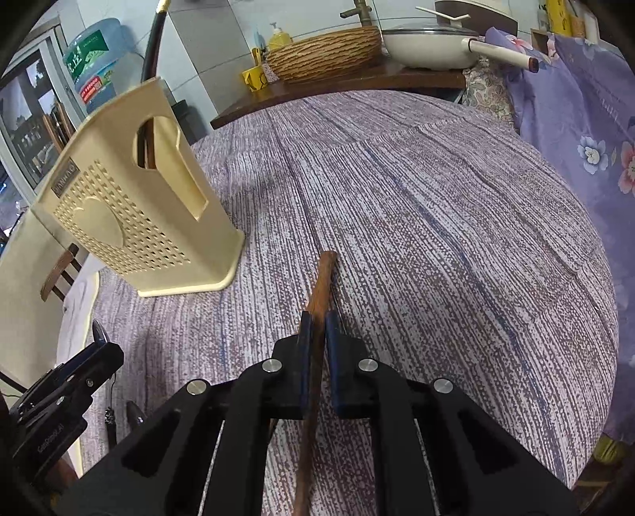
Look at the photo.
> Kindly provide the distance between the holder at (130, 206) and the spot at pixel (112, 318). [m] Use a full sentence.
The vector from the holder at (130, 206) to the spot at pixel (112, 318) has a length of 0.185 m.
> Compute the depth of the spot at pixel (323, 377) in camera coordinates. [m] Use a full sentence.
From the look of it, the spot at pixel (323, 377) is 0.117 m from the camera.
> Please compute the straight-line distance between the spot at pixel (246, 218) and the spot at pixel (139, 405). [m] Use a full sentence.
The direct distance between the spot at pixel (246, 218) and the spot at pixel (139, 405) works out to 0.198 m.
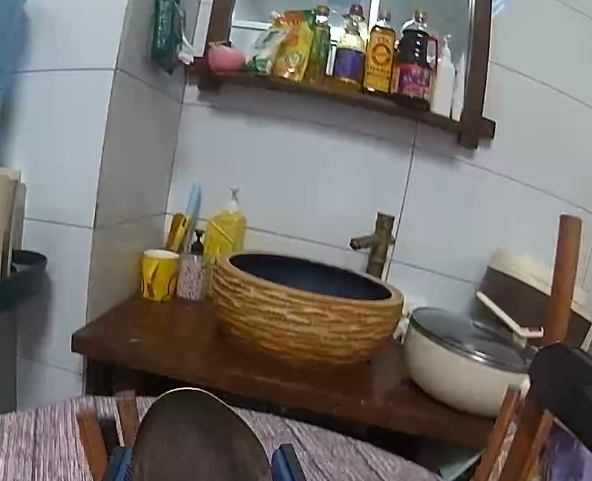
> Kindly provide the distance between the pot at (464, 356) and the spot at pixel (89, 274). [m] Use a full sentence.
The vector from the pot at (464, 356) to the spot at pixel (89, 274) has a length of 0.672 m.
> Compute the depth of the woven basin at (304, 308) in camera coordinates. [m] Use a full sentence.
From the look of it, the woven basin at (304, 308) is 0.723 m from the camera.
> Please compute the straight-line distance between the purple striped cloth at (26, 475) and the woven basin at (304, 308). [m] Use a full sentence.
The direct distance between the purple striped cloth at (26, 475) and the woven basin at (304, 308) works out to 0.485 m.
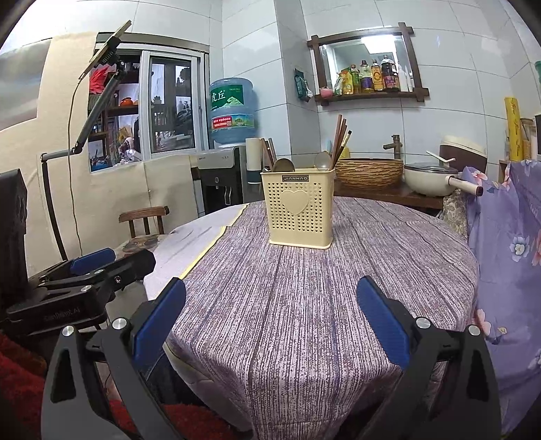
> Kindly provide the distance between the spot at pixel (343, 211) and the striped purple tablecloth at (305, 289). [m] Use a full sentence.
The vector from the spot at pixel (343, 211) to the striped purple tablecloth at (305, 289) has a length of 0.405 m.
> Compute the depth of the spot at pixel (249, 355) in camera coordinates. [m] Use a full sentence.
From the look of it, the spot at pixel (249, 355) is 0.188 m from the camera.
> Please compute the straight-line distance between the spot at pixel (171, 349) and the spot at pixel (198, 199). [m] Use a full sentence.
The direct distance between the spot at pixel (171, 349) and the spot at pixel (198, 199) works out to 1.095 m.
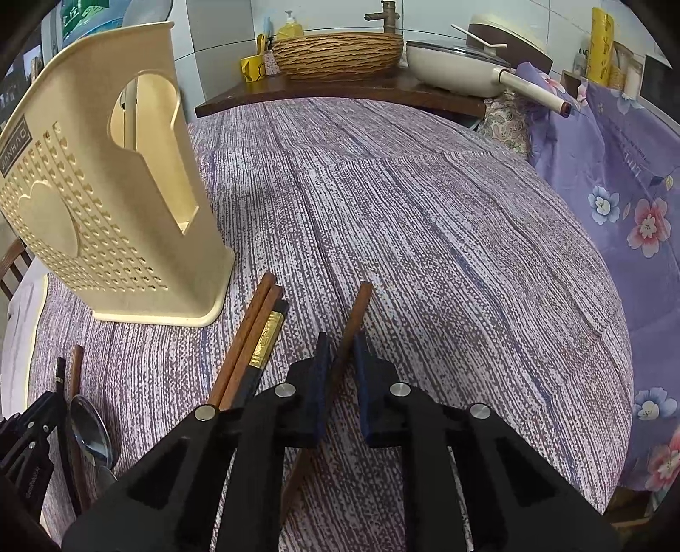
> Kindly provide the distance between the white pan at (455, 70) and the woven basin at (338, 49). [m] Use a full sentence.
The vector from the white pan at (455, 70) to the woven basin at (338, 49) has a length of 0.272 m.
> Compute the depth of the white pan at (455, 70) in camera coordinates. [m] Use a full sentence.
From the look of it, the white pan at (455, 70) is 0.404 m from the camera.
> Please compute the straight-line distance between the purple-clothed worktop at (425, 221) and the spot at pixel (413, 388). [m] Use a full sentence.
The direct distance between the purple-clothed worktop at (425, 221) and the spot at pixel (413, 388) works out to 0.137 m.
